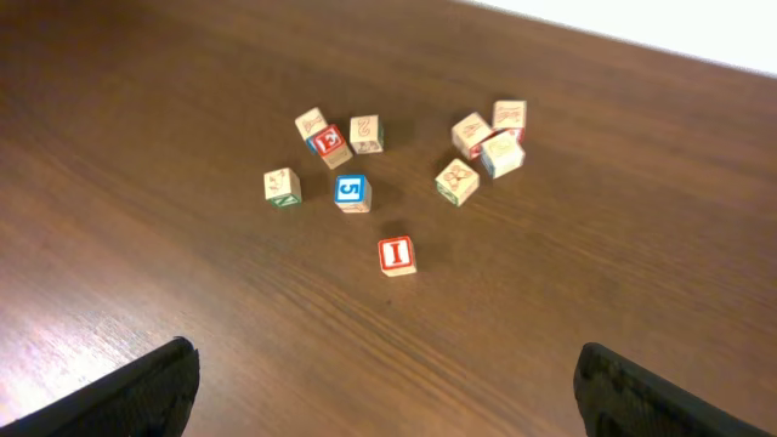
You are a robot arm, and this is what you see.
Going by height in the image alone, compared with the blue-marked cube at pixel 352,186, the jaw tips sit lower.
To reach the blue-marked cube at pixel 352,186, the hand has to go left.
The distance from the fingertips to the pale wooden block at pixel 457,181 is 302 millimeters.
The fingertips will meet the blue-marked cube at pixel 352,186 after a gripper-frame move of 35 millimeters left, 66 millimeters down and 306 millimeters forward.
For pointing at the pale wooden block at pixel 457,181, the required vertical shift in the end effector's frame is down.
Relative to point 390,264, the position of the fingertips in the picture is lower.
